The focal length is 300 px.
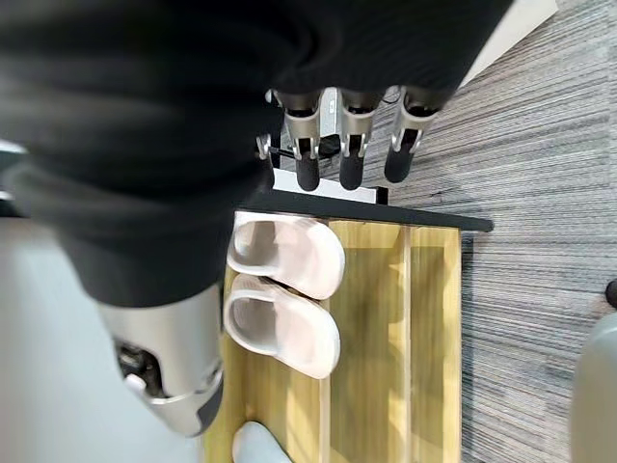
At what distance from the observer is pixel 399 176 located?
17.8 centimetres

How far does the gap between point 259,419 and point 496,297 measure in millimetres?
485

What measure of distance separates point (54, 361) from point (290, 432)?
30.4cm

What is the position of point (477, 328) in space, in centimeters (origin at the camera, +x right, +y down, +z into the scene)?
(36.5, 16.2, 60.5)

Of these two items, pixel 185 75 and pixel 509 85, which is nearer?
pixel 185 75

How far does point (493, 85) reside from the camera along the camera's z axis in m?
0.585

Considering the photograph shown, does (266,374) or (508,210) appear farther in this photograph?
(508,210)

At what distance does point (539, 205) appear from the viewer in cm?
52.9

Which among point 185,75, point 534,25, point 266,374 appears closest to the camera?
point 185,75

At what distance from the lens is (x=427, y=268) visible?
0.587 metres

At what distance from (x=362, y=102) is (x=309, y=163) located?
41mm

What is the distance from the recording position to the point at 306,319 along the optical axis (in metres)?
0.321

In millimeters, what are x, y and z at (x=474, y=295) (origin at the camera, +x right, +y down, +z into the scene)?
(362, 97, 609)

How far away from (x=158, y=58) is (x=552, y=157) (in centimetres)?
67.2

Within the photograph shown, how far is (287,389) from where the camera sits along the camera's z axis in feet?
1.340

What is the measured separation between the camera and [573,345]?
1.607ft

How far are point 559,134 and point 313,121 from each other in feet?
1.949

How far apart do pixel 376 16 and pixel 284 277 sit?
1.055 ft

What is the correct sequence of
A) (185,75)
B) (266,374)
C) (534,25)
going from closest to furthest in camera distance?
(185,75) < (266,374) < (534,25)

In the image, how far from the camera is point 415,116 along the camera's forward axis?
0.129 metres

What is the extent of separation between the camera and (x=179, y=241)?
4.7 centimetres

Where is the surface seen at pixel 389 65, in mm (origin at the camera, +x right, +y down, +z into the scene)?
(20, -39, 65)

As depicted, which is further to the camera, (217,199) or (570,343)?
(570,343)
